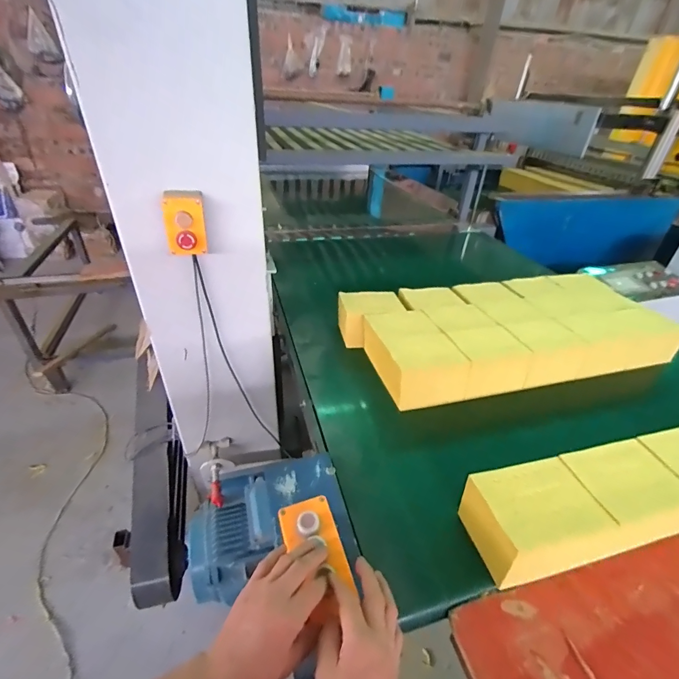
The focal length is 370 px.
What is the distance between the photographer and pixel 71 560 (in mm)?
1259

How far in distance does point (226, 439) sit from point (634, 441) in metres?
0.98

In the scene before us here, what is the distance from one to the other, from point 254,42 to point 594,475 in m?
0.93

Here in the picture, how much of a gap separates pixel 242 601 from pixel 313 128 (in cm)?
205.7

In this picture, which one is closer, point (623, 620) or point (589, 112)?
point (623, 620)

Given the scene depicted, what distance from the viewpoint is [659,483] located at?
554 millimetres

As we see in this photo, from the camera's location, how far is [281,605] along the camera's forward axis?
38.4 cm

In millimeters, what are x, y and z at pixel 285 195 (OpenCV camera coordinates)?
(-401, -1078, 2757)

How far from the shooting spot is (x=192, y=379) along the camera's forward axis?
0.99 meters

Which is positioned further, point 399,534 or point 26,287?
point 26,287

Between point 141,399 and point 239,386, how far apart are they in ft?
1.21

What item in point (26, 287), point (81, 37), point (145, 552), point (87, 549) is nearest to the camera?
point (81, 37)

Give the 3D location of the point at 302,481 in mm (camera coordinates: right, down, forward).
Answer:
(-63, 243, 631)

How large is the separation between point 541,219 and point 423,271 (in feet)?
2.20

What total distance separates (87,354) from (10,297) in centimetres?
41.5

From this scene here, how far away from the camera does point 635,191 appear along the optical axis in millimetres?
2159

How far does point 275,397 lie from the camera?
1098 millimetres

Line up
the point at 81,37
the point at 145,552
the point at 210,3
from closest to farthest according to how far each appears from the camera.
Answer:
the point at 81,37 < the point at 210,3 < the point at 145,552

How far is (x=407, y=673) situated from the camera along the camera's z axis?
113.1 cm

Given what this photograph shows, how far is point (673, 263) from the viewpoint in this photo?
6.084 feet

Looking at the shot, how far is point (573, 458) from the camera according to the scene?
0.58 m

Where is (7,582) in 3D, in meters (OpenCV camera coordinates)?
(-1.245, 0.910, 1.381)

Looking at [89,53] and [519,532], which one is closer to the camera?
[519,532]
